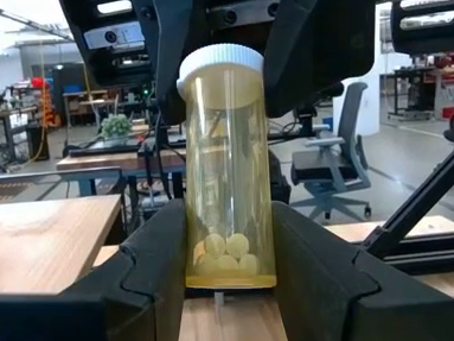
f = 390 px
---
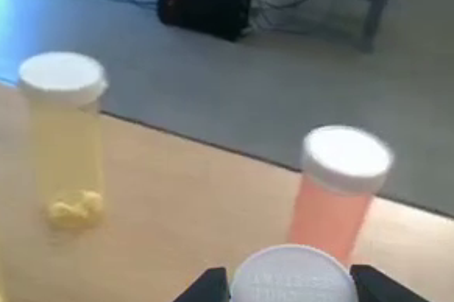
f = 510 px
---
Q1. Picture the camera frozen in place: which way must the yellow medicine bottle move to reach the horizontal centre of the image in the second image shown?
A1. right

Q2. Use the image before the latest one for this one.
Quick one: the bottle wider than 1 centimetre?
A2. yes

